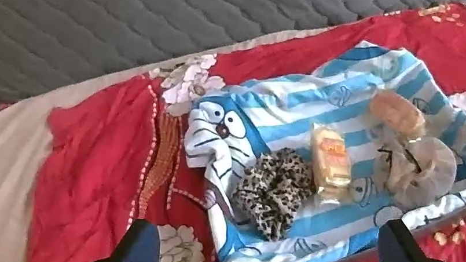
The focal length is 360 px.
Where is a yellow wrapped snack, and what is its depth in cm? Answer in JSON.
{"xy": [331, 167], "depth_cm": 37.8}
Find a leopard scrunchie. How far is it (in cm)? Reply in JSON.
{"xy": [274, 189], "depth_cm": 38.1}
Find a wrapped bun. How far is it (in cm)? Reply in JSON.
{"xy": [396, 109], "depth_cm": 42.2}
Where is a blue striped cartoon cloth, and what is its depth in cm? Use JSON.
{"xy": [277, 92], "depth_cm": 46.0}
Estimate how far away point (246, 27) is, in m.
0.650
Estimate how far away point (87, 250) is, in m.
0.347
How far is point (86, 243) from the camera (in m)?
0.354
